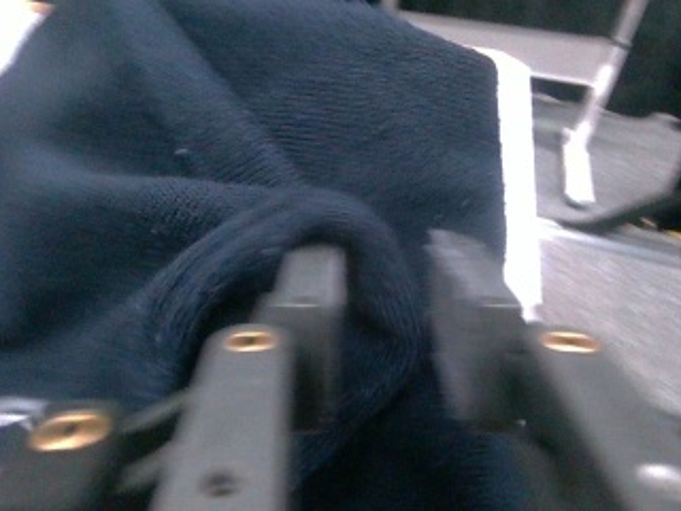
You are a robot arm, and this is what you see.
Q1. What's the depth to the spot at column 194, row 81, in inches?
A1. ~6.7 in

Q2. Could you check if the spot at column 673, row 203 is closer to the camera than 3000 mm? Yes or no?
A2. yes

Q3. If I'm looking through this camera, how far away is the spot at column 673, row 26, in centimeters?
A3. ~169.9 cm

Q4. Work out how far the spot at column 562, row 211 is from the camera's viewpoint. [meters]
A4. ~1.395 m

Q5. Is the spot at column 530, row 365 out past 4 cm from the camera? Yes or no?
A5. yes

